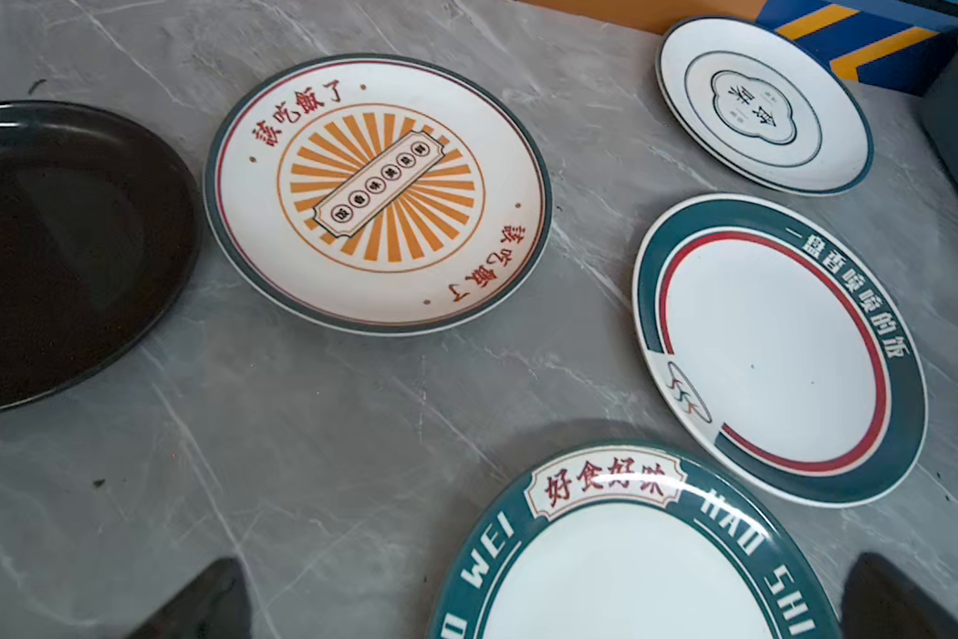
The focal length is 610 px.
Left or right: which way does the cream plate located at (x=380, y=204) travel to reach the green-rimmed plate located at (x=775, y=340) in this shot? right
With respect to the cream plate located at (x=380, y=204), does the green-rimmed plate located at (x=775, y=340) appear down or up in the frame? down
